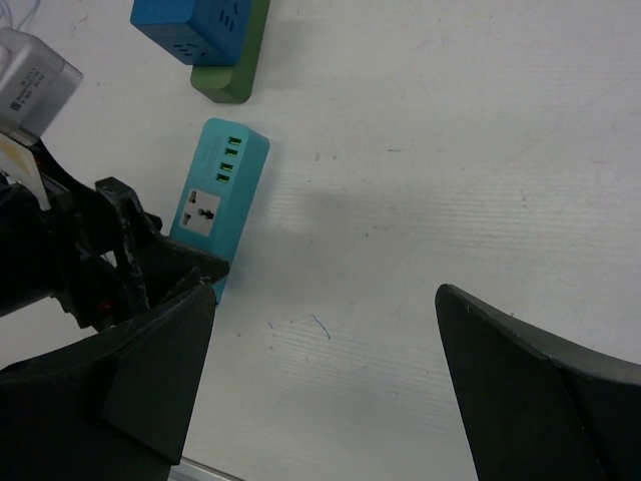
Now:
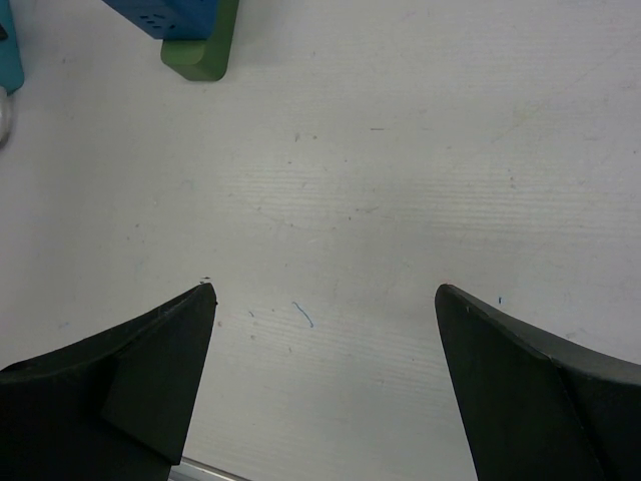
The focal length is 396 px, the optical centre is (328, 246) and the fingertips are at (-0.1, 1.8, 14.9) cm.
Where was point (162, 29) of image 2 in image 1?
[193, 56]
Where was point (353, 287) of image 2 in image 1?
[369, 301]
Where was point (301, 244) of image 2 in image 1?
[320, 259]
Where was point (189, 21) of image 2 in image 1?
[218, 49]
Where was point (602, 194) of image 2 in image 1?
[612, 215]
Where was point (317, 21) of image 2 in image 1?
[338, 49]
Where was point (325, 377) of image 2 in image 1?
[340, 388]
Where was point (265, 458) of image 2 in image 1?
[280, 466]
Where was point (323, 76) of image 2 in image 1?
[342, 100]
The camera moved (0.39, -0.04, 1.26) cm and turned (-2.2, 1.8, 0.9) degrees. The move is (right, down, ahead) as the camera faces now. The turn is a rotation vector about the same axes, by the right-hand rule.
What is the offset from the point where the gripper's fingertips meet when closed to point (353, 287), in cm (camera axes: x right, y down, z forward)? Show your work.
Same point in image 1: (369, 301)
Lens distortion: small
Without the rotation = (369, 301) rotated by (2.2, -1.8, -0.9) degrees = (357, 285)
Disparity in x = 357 − 353 = 4 px, too small to triangulate
Depth by eye ≈ 28.0 cm
Right of the camera = (x − centre x) × depth / focal length = (353 − 328) × 28.0 / 396 = 1.8 cm
Down from the camera = (y − centre y) × depth / focal length = (287 − 246) × 28.0 / 396 = 2.9 cm
Offset = (right, down, depth) − fingertips = (1.8, 2.9, 28.0) − (-0.1, 1.8, 14.9) = (1.9, 1.1, 13.1) cm
Between the fingers? no
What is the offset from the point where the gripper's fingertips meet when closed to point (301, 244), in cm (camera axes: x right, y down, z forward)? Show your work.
Same point in image 1: (320, 259)
Lens distortion: small
Without the rotation = (320, 259) rotated by (2.2, -1.8, -0.9) degrees = (308, 244)
Disparity in x = 308 − 301 = 7 px, too small to triangulate
Depth by eye ≈ 29.5 cm
Right of the camera = (x − centre x) × depth / focal length = (301 − 328) × 29.5 / 396 = -2.0 cm
Down from the camera = (y − centre y) × depth / focal length = (244 − 246) × 29.5 / 396 = -0.1 cm
Offset = (right, down, depth) − fingertips = (-2.0, -0.1, 29.5) − (-0.1, 1.8, 14.9) = (-1.9, -1.9, 14.6) cm
Between the fingers? no
